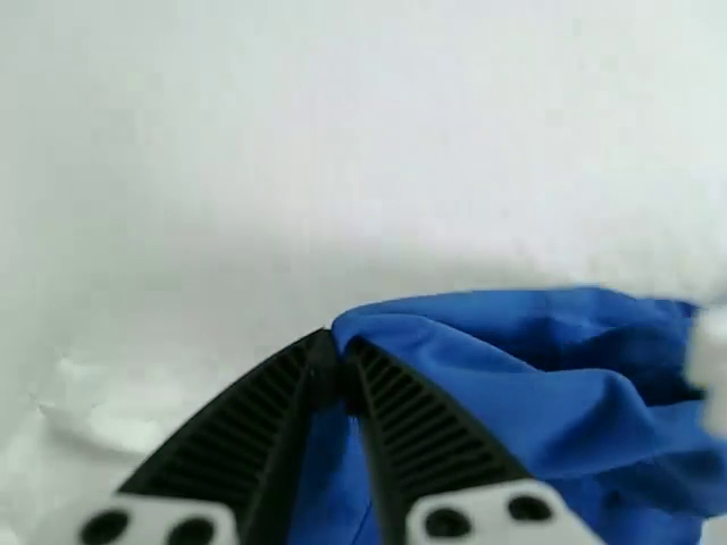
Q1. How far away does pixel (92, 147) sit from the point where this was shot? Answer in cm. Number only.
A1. 32

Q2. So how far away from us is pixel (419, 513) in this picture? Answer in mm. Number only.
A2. 74

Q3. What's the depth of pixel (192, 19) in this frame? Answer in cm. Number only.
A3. 32

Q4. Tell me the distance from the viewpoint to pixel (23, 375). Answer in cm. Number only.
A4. 30

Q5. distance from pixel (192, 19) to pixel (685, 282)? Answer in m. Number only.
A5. 0.32

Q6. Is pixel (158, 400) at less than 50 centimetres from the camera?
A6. yes

